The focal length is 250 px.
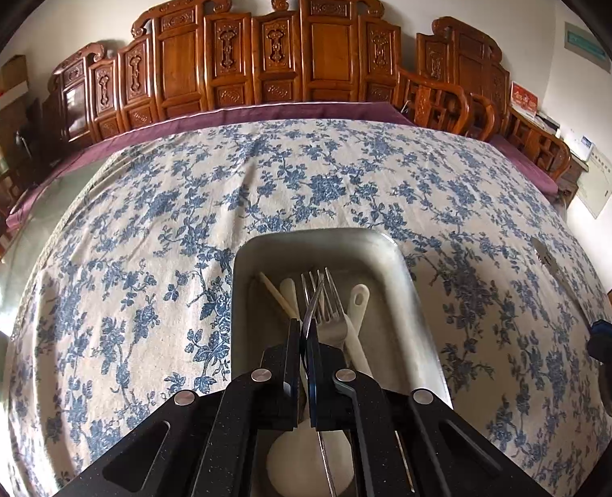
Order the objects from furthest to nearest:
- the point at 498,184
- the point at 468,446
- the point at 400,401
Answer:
the point at 498,184
the point at 400,401
the point at 468,446

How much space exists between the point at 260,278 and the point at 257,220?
0.097 m

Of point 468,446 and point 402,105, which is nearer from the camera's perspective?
point 468,446

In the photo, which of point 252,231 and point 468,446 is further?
point 252,231

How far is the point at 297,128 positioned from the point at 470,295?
43.2 centimetres

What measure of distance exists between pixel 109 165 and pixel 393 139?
63.1 centimetres

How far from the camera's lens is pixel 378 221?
28.3cm

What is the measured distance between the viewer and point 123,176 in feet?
1.214

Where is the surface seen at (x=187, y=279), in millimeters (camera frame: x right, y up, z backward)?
(-116, -30, -223)

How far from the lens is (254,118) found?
2.736ft

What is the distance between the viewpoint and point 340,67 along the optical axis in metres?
0.924

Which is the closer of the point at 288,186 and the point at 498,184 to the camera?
the point at 288,186

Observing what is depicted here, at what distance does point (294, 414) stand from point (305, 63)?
123.2cm

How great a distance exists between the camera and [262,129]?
1.538 ft

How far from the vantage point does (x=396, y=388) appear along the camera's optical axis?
158 millimetres

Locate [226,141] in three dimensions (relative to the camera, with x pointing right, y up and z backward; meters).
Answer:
(-0.154, 0.212, -0.435)

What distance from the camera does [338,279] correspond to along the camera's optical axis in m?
0.218

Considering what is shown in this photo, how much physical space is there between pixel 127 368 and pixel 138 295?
7.6 cm

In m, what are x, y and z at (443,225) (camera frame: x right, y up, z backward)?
(0.178, 0.032, -0.284)

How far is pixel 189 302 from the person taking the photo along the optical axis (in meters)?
0.205

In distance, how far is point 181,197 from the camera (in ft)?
1.026

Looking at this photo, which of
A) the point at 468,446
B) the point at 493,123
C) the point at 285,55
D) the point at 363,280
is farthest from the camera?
the point at 285,55

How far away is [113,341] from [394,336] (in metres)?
0.259
